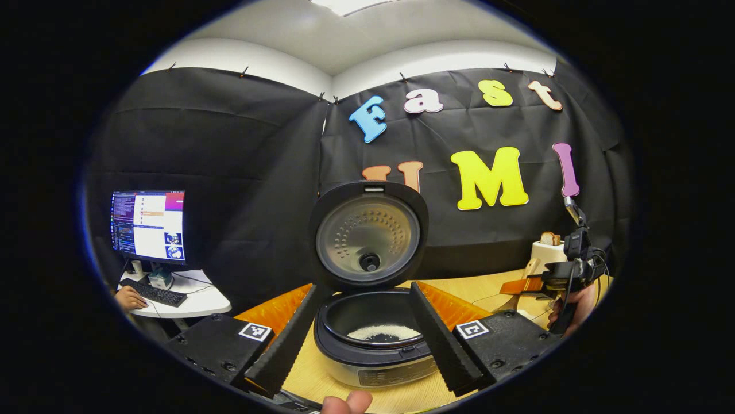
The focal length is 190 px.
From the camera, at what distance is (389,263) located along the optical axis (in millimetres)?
351

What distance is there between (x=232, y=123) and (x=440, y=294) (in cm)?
101.8

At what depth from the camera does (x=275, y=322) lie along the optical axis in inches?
3.06

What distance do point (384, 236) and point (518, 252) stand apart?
682 millimetres

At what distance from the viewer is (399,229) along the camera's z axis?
332 millimetres

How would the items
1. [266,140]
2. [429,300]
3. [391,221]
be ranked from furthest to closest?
[266,140] → [391,221] → [429,300]

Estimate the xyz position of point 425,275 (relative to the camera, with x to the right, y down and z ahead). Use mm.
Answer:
(274, 341, 747)

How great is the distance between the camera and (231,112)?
1.931 ft

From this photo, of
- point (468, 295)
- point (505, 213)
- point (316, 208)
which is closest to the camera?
point (316, 208)

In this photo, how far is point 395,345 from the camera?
6.74 inches

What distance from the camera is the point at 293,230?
90.1 centimetres

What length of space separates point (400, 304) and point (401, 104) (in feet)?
3.377

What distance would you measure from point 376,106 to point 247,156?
2.539ft

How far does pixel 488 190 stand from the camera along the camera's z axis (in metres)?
0.617

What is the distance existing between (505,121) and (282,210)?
1.203 m

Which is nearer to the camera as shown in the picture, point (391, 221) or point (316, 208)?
point (316, 208)

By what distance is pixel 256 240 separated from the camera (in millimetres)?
771

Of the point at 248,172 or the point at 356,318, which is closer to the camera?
the point at 356,318

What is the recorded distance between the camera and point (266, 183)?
81.6 centimetres

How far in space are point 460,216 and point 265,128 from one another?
1.060m

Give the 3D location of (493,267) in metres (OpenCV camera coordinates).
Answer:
(0.567, 0.289, 0.625)

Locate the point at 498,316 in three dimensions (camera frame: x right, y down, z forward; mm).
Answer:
(71, 65, 61)
